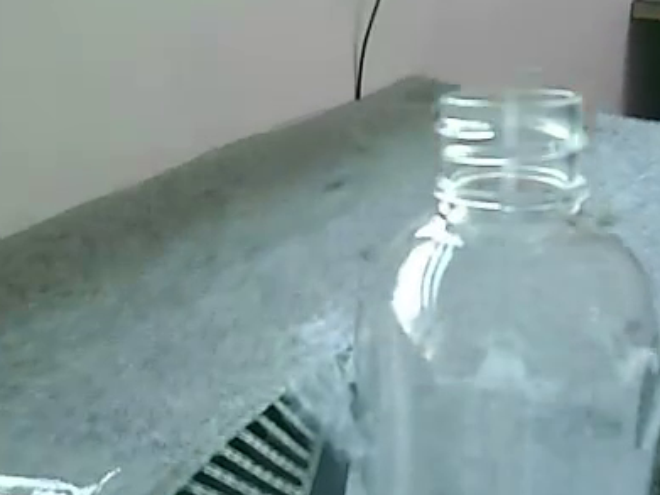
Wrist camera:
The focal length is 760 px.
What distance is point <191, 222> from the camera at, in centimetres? ~55.4 centimetres.
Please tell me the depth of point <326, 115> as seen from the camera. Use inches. ~27.2 inches.
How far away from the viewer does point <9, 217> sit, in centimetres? ~50.3 centimetres.
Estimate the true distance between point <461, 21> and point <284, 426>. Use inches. ~29.5 inches.
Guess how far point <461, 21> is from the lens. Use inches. ~31.3 inches.
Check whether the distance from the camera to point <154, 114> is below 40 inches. Yep.
